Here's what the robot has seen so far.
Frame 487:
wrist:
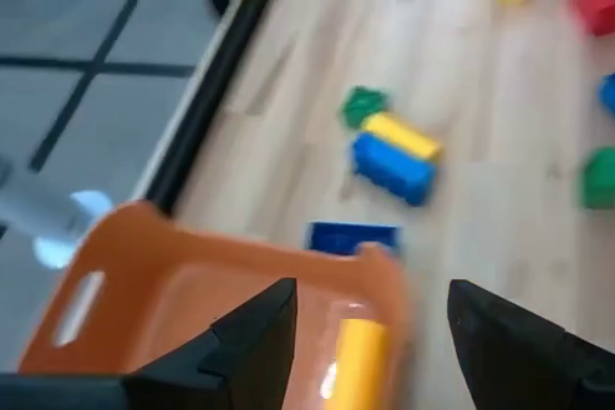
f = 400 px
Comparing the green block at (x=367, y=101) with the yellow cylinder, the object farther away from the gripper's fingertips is the green block.
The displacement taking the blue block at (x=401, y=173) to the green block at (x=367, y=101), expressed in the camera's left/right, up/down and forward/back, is 1 inch to the left, 3 inches up and 2 inches forward.
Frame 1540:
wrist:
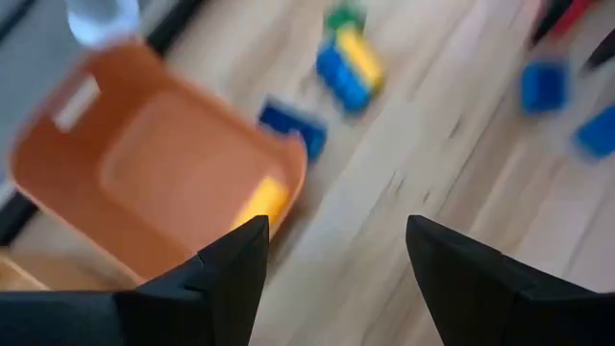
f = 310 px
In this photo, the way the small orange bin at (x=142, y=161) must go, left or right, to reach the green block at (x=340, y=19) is right.
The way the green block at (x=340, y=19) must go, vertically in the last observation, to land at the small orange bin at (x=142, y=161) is down.
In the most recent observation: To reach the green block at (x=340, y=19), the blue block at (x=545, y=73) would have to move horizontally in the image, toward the left.
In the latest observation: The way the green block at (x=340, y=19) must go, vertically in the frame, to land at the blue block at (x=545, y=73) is down.
